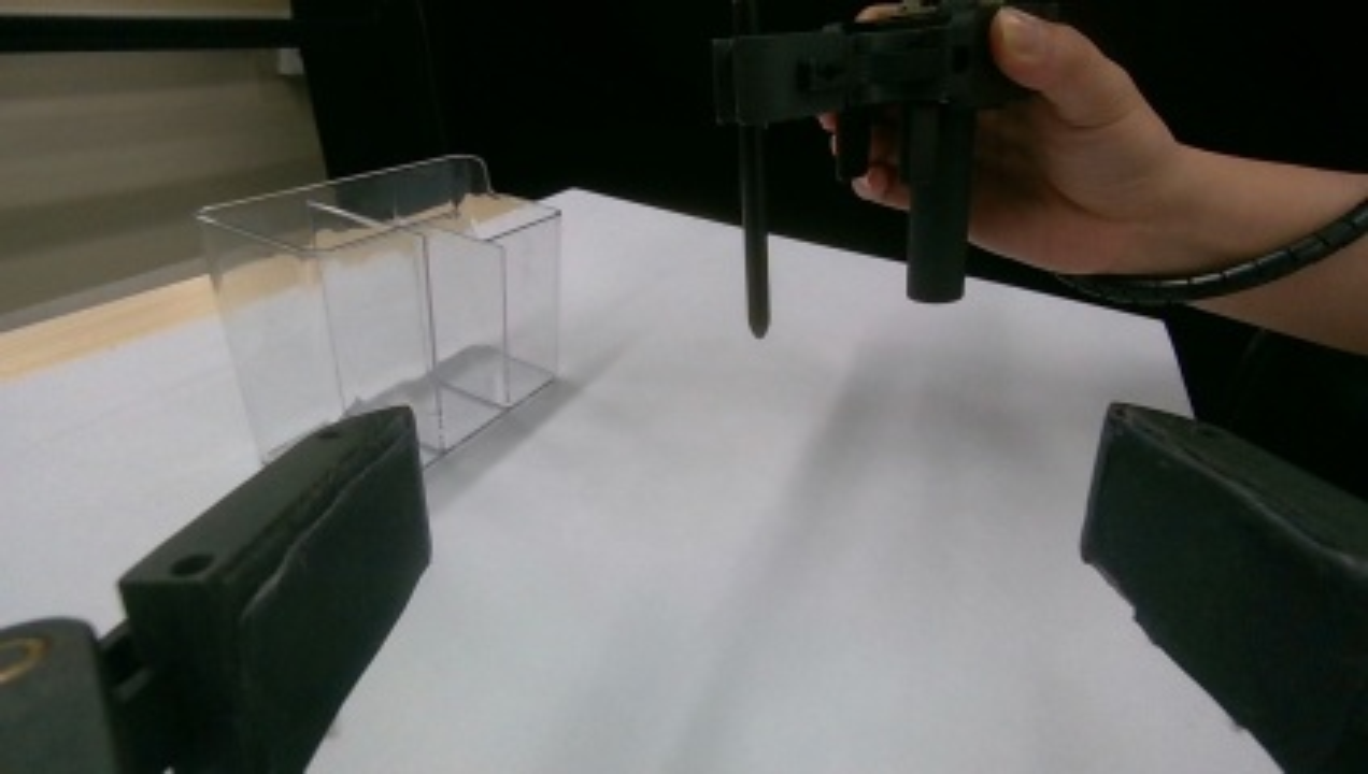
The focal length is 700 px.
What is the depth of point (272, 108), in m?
1.584
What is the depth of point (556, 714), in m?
0.195
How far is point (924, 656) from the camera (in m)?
0.225
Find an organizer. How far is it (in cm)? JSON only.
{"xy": [385, 269], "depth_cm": 23.0}
